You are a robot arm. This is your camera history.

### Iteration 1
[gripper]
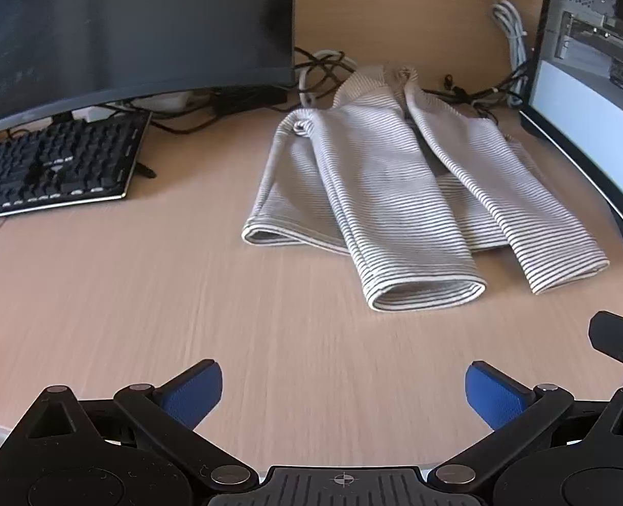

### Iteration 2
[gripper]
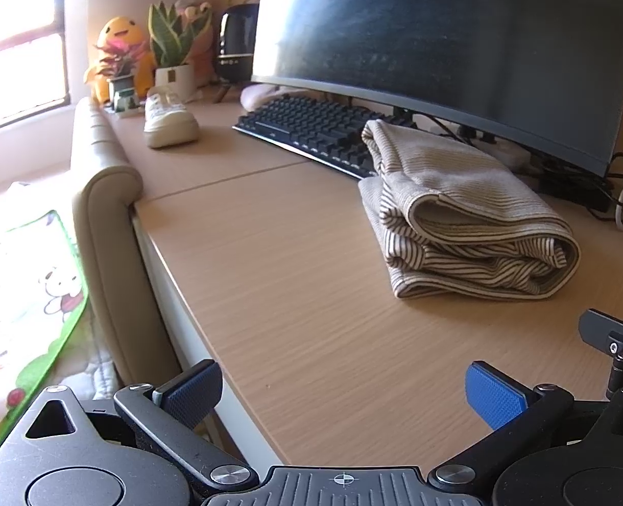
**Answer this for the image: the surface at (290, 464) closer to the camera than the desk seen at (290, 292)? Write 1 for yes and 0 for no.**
1

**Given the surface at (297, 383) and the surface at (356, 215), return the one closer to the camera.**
The surface at (297, 383)

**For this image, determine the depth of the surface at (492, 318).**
Roughly 25.0 centimetres

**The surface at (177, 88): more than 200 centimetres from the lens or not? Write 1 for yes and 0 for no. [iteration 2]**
0

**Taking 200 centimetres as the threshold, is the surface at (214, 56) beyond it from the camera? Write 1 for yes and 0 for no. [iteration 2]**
0

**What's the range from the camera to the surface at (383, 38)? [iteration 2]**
Roughly 46.9 centimetres

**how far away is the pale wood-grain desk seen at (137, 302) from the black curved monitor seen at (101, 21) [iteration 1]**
Roughly 31.5 centimetres

